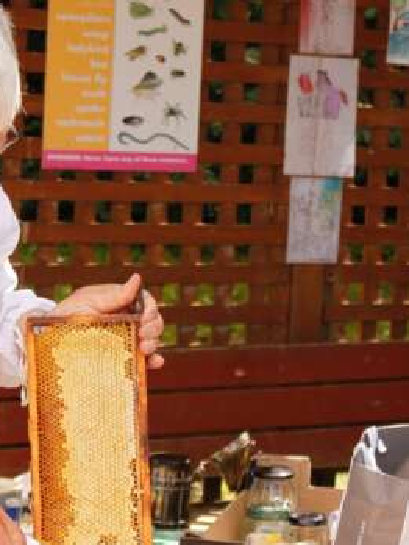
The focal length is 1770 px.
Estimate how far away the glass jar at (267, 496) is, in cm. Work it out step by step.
Endpoints: (270, 466), (270, 520)
True size ≈ 12.2 cm
Size in pixels = 520 - 466 = 54 px
Distance = focal length * true size / size in pixels = 1770 * 12.2 / 54 = 399.9 cm
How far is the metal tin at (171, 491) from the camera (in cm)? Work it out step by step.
Endpoints: (171, 452), (171, 529)
True size ≈ 22.2 cm
Size in pixels = 529 - 452 = 77 px
Distance = focal length * true size / size in pixels = 1770 * 22.2 / 77 = 510.3 cm
